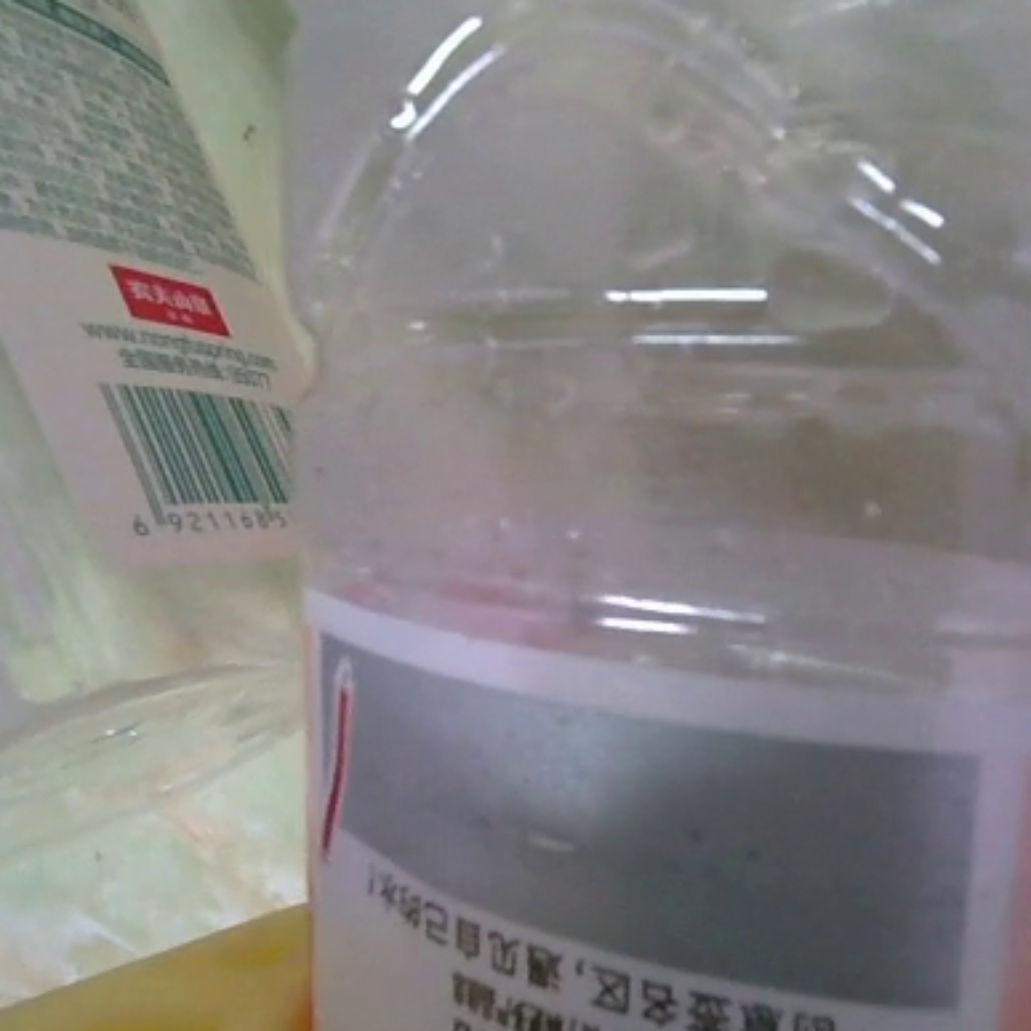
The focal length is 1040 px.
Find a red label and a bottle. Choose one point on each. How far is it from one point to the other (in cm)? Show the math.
Red label: at (161, 299), depth ~ 9.9 cm
Bottle: at (752, 257), depth ~ 11.4 cm
Gap across the image ~ 5.9 cm
Depth gap = 11.4 - 9.9 = 1.5 cm
Straight-line distance = sqrt(gap across the image**2 + depth gap**2) = sqrt(5.9**2 + 1.5**2) = 6.1 cm
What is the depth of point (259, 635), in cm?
14.2
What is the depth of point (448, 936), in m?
0.059
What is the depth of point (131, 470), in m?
0.089
